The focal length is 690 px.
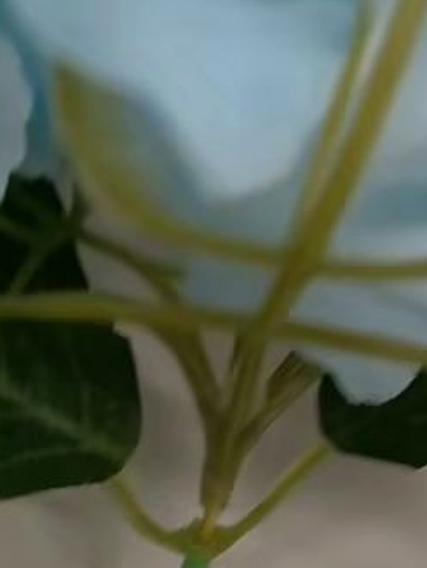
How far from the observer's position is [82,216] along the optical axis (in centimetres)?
9.9

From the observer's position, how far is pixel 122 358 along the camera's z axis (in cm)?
8.6

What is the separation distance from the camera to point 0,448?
0.222 feet

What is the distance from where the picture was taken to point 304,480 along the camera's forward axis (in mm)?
108

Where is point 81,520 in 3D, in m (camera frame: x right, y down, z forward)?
(-0.022, 0.039, 0.108)

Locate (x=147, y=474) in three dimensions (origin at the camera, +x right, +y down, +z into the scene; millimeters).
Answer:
(-11, 31, 107)

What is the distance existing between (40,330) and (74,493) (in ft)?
0.133

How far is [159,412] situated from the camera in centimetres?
10.7

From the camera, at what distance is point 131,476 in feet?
0.352

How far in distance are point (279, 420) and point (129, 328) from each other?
0.091 ft

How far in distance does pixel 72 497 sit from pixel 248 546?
0.099ft

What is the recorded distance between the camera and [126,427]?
0.082 m

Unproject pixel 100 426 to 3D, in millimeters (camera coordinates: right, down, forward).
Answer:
(-13, 17, 79)

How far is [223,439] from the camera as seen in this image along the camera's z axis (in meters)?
0.084

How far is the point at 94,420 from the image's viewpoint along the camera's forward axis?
79mm

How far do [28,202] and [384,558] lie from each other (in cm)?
8.0

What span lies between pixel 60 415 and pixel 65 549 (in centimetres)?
4.4
